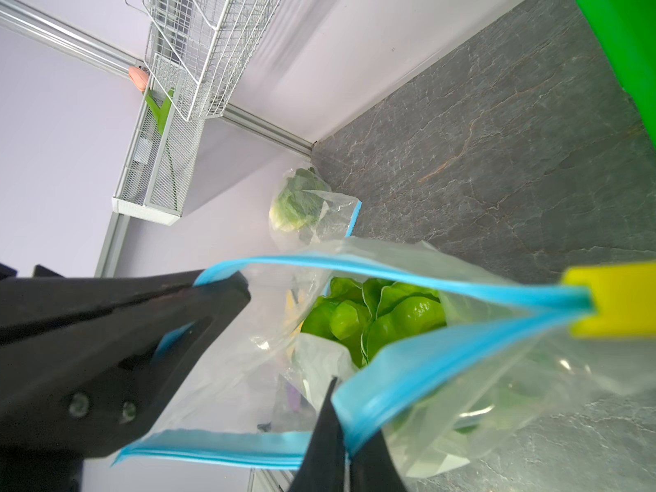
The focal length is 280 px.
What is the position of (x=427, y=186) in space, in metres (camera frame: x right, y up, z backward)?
(0.150, 0.084, -0.404)

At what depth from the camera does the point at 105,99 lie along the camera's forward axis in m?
0.60

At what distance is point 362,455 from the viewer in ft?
0.22

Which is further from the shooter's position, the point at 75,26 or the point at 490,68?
the point at 75,26

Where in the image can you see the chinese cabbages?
[383, 315]

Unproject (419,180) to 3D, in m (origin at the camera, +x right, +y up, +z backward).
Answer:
(0.144, 0.095, -0.419)

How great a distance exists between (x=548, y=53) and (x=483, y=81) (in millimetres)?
75

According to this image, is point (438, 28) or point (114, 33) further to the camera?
point (114, 33)

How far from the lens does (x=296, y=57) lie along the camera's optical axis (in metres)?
0.53

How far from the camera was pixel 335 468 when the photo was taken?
6.3 centimetres

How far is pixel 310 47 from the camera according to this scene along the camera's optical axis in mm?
501

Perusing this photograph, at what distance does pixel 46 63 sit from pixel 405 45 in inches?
27.13

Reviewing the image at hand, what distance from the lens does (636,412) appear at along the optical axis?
0.640ft

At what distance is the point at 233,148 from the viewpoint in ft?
2.40

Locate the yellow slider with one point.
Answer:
(638,307)

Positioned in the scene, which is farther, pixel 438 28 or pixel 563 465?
pixel 438 28

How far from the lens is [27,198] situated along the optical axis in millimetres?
531

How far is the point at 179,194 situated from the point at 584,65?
1.951 ft

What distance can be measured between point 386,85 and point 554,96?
1.063 feet
